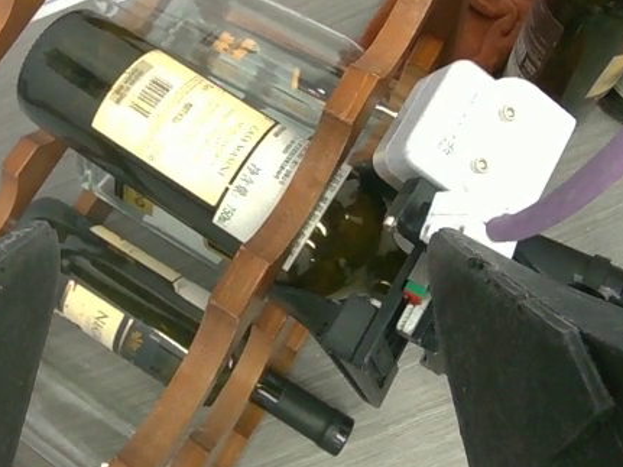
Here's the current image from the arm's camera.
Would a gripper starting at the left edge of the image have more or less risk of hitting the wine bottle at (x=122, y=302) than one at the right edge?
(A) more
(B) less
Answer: (A) more
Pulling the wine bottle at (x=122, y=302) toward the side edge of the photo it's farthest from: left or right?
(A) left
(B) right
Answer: (B) right
